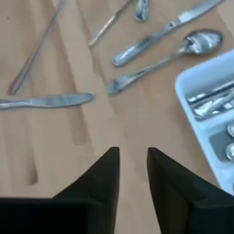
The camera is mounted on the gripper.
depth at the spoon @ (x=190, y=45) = 30cm
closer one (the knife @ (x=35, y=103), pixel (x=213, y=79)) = pixel (x=213, y=79)
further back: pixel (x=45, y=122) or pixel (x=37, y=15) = pixel (x=37, y=15)
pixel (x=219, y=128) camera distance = 26cm
